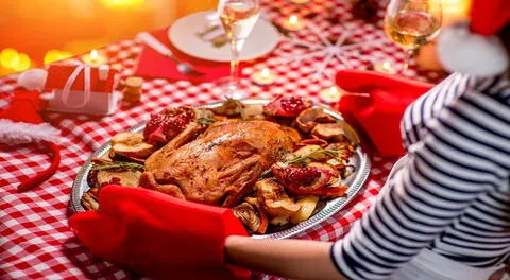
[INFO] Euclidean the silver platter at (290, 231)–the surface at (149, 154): 1 foot
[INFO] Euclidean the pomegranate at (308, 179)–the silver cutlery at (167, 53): 2 feet
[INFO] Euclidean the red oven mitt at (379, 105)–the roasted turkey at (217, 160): 1 foot
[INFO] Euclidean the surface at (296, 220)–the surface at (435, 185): 1 foot
